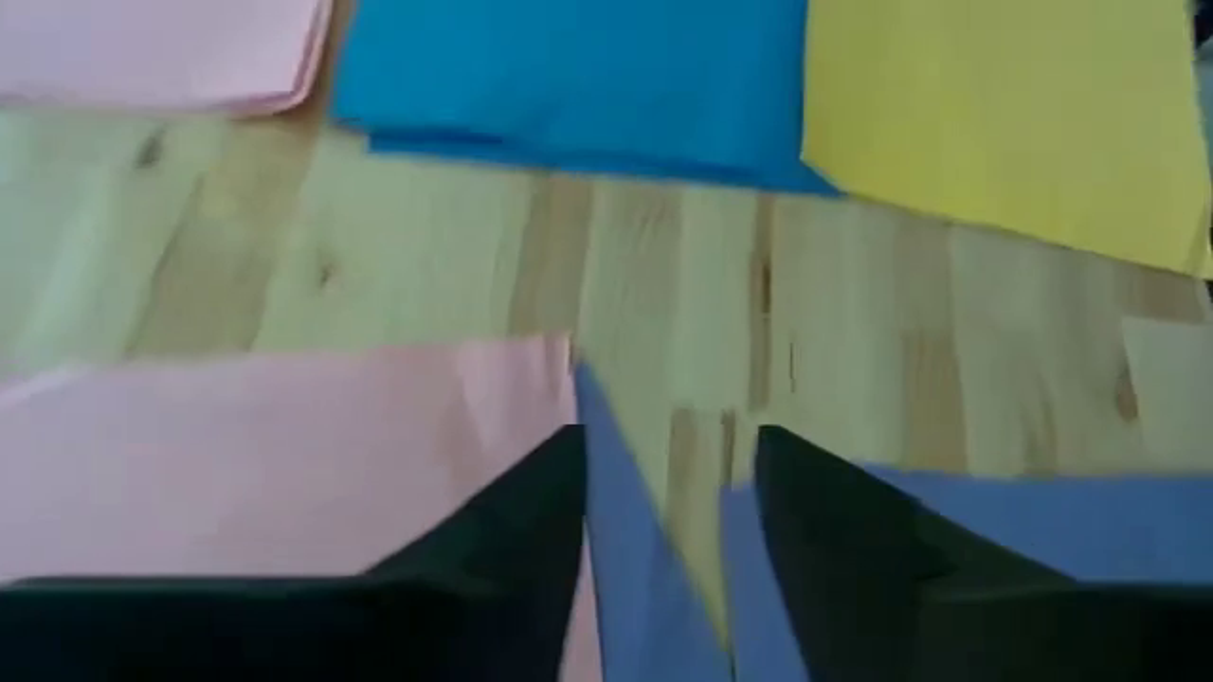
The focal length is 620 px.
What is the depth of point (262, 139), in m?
0.282
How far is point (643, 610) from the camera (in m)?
0.232
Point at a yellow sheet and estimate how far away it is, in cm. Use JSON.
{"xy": [1005, 112], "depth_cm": 33.7}
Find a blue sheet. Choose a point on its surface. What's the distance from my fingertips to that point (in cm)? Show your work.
Where the fingertips would meet: pixel (667, 453), depth ≈ 11.0 cm
Blue sheet: pixel (626, 86), depth ≈ 31.4 cm
Forward = object depth − fingertip depth = 31.4 − 11.0 = 20.4 cm
Right of the fingertips ≈ -0.2 cm
Down from the fingertips ≈ -15.3 cm
Total distance = √(forward² + right² + down²) = √(20.4² + (-0.2)² + (-15.3)²) = 25.5 cm
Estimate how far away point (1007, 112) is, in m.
0.337
